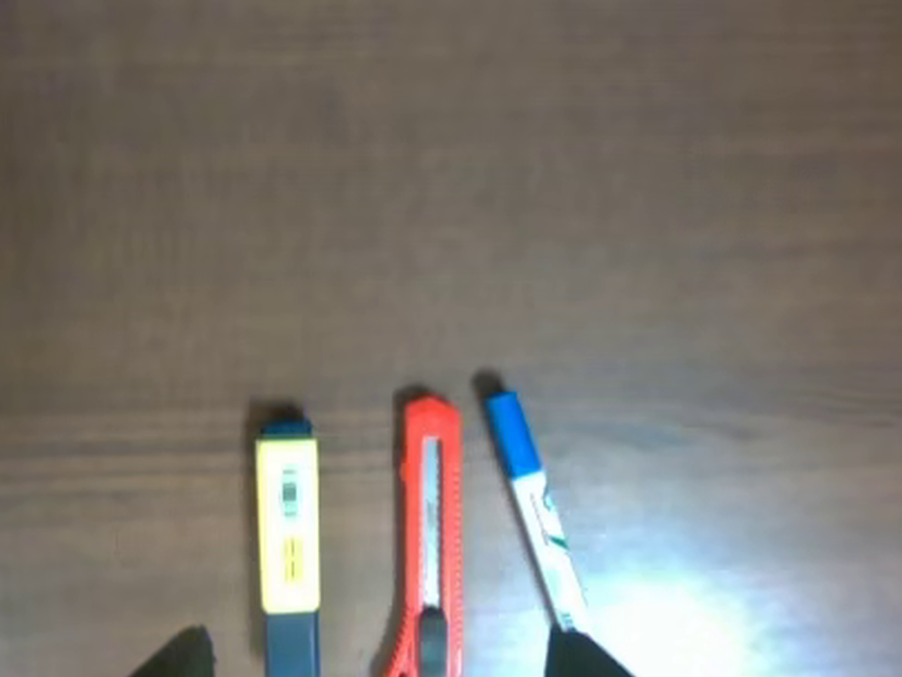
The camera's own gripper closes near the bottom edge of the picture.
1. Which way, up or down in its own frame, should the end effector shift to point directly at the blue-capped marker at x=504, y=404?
Down.
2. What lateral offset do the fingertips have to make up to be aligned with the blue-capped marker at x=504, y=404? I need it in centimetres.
5.1 centimeters right.
